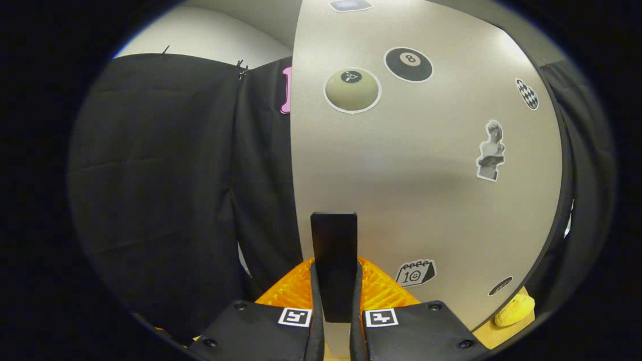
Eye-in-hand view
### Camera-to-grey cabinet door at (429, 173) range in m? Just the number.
0.118

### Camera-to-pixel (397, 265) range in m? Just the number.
0.132

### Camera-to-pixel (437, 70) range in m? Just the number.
0.103

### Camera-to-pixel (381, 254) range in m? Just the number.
0.135

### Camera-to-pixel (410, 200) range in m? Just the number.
0.124

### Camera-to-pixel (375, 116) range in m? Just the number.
0.124

